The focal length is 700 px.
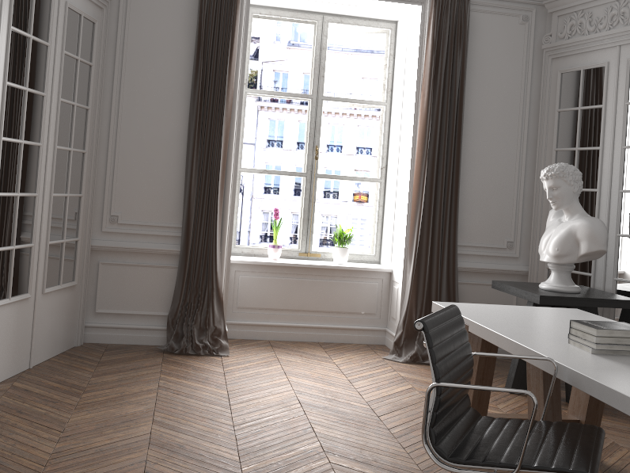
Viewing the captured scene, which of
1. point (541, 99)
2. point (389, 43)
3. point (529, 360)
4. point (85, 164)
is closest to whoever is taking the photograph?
point (529, 360)

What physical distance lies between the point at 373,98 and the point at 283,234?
86.8 inches

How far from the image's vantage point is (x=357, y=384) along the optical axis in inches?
198

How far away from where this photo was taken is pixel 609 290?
543 cm

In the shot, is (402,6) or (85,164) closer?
(85,164)

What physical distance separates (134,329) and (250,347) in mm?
962

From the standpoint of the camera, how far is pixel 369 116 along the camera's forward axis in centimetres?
944

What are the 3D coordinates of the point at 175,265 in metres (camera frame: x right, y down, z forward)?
(-1.14, 0.23, 5.73)

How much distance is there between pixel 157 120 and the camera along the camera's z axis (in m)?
5.61

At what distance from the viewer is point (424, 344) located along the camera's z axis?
2410 millimetres

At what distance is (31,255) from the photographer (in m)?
4.61

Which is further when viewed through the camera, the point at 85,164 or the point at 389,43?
the point at 389,43

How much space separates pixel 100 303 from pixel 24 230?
127cm

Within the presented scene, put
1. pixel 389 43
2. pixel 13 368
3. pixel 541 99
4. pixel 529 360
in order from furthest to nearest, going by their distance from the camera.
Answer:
1. pixel 389 43
2. pixel 541 99
3. pixel 13 368
4. pixel 529 360

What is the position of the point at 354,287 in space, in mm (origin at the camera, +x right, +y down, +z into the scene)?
(352, 459, 6365)

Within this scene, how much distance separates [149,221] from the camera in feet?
18.6

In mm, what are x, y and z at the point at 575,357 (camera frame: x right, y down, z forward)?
(1019, 470, 2800)

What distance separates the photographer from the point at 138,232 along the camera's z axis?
18.5 ft

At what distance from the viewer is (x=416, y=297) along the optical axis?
235 inches

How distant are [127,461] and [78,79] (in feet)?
9.52

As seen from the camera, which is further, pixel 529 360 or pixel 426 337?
pixel 529 360

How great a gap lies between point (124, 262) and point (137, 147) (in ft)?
3.06

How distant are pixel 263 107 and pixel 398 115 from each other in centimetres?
328
